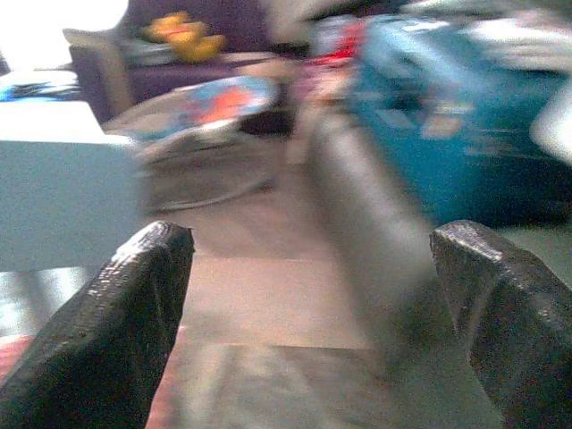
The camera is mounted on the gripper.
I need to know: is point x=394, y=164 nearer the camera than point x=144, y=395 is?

no

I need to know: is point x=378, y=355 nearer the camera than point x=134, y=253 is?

no

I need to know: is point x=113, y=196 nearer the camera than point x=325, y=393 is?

yes

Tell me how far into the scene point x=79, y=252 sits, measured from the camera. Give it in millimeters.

It's roughly 506 millimetres from the lens.

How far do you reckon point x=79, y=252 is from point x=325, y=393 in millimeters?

Just about 645 millimetres.

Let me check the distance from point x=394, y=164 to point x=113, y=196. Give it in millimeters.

roughly 619 millimetres

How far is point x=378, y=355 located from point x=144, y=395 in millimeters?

approx 943 millimetres

